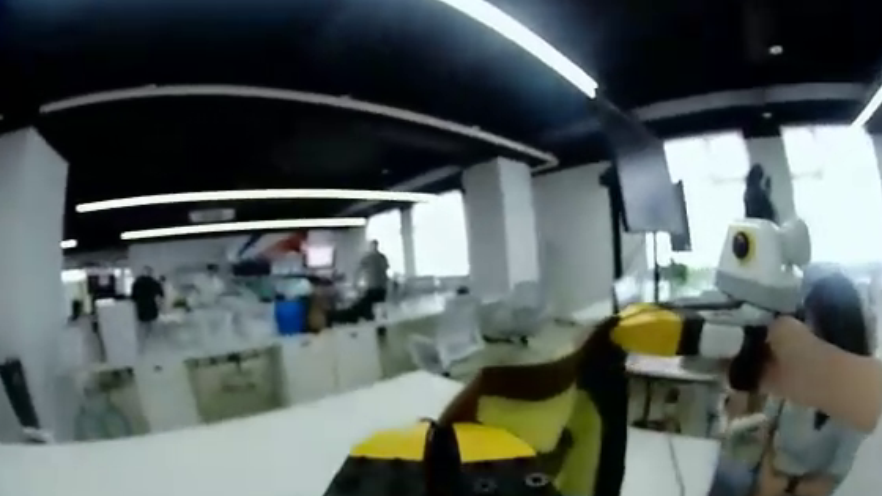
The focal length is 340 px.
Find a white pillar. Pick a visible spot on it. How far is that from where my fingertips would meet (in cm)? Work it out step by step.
Where the fingertips would meet: at (432, 410), depth ≈ 12.4 cm
White pillar: at (496, 186), depth ≈ 440.7 cm
Forward = object depth - fingertip depth = 440.7 - 12.4 = 428.3 cm
Right of the fingertips ≈ 79.6 cm
Down from the fingertips ≈ -135.2 cm
Total distance = √(forward² + right² + down²) = √(428.3² + 79.6² + (-135.2)²) = 456.1 cm
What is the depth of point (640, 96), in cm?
287.0
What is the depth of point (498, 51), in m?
2.385
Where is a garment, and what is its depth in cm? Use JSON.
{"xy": [374, 265], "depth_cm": 516.4}
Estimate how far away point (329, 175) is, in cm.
472.4
